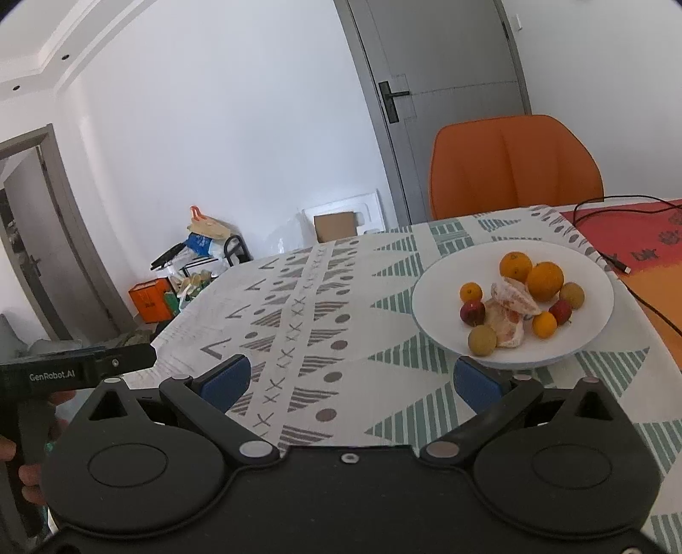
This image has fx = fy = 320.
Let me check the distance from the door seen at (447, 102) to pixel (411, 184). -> Straight line: 0.51 meters.
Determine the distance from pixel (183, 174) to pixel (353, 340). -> That's roughly 2.03 meters.
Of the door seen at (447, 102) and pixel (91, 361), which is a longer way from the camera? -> That would be the door seen at (447, 102).
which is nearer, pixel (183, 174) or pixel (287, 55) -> It looks like pixel (287, 55) is nearer.
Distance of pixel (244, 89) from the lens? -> Its depth is about 1.52 meters.
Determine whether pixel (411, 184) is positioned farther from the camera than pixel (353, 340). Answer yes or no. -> yes
